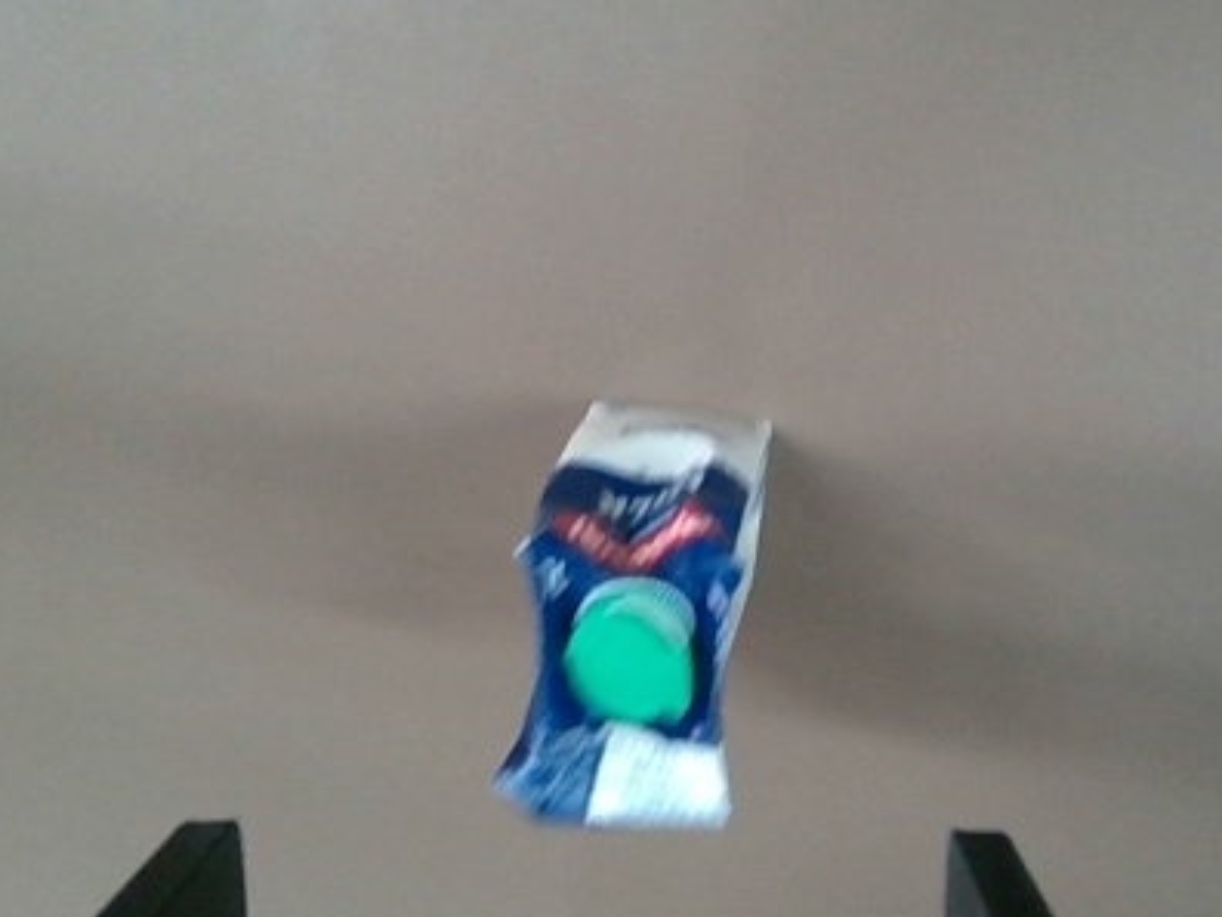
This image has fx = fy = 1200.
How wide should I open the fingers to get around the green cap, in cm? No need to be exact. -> Approximately 3 centimeters
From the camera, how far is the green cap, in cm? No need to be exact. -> Approximately 30 centimeters
